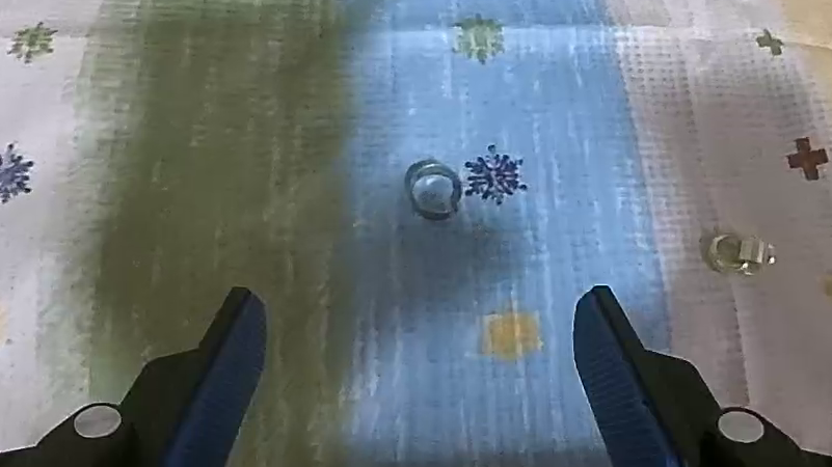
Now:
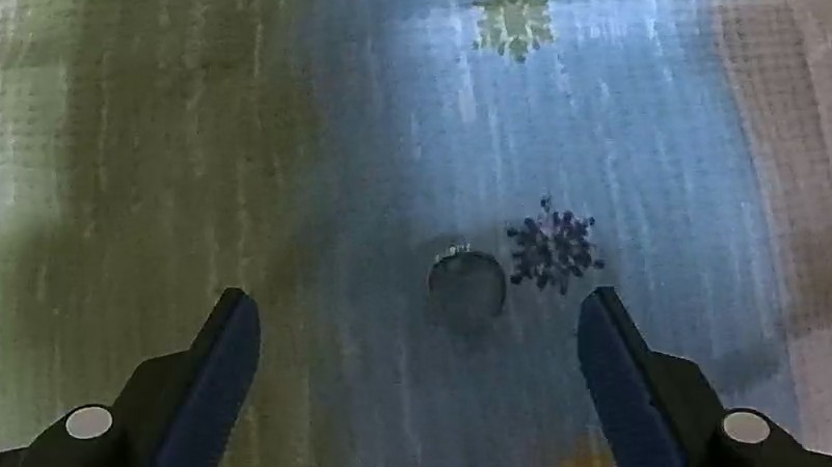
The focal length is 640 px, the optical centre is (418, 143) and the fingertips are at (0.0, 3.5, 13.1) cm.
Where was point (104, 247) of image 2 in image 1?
[203, 152]
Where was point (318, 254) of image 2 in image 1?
[342, 168]
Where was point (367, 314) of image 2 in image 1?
[371, 205]
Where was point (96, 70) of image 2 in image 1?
[209, 43]
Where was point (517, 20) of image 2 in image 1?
[482, 37]
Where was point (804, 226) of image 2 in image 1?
[675, 184]
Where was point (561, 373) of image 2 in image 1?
[496, 259]
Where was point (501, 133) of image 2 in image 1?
[467, 104]
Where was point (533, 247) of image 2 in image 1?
[481, 174]
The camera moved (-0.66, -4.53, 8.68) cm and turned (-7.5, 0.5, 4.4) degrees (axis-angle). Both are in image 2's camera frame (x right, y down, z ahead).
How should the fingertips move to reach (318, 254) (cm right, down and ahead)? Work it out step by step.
Match in image 1: (342, 168)
Lens distortion: small
Corrected for the turn = (342, 168) rotated by (7.5, -0.5, -4.4) degrees = (335, 90)
Shift in y = 90 - 254 = -164 px
Pixels from centre = 90 - 143 = -53 px
Depth = (focal length · move down - pixels from centre · move ahead) / shift = (640 · (-4.53) - (-53) · 8.68) / (-164) = (-2899.2 - (-460.04)) / (-164) = -2439.16 / (-164) = 14.9 cm
Right of the camera = (x - centre x) · depth / focal length = (318 - 418) · 14.9 / 640 = -2.3 cm
Down from the camera = (y - centre y) · depth / focal length = (254 - 143) · 14.9 / 640 = 2.6 cm
Offset = (right, down, depth) - fingertips = (-2.3, 2.6, 14.9) - (0.0, 3.5, 13.1) = (-2.3, -0.9, 1.8) cm
Between the fingers? no
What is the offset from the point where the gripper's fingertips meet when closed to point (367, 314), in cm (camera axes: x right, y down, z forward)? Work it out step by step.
Match in image 1: (371, 205)
Lens distortion: small
Corrected for the turn = (371, 205) rotated by (7.5, -0.5, -4.4) degrees = (367, 125)
Shift in y = 125 - 314 = -189 px
Pixels from centre = 125 - 143 = -18 px
Depth = (focal length · move down - pixels from centre · move ahead) / shift = (640 · (-4.53) - (-18) · 8.68) / (-189) = (-2899.2 - (-156.24)) / (-189) = -2742.96 / (-189) = 14.5 cm
Right of the camera = (x - centre x) · depth / focal length = (367 - 418) · 14.5 / 640 = -1.2 cm
Down from the camera = (y - centre y) · depth / focal length = (314 - 143) · 14.5 / 640 = 3.9 cm
Offset = (right, down, depth) - fingertips = (-1.2, 3.9, 14.5) - (0.0, 3.5, 13.1) = (-1.2, 0.4, 1.4) cm
Between the fingers? maybe
